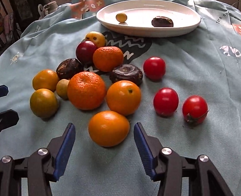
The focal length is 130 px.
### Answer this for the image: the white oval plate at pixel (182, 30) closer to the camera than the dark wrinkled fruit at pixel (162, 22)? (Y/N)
Y.

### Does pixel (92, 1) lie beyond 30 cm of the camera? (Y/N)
Y.

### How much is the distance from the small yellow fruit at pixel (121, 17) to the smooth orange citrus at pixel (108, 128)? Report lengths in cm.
Best guess: 26.4 cm.

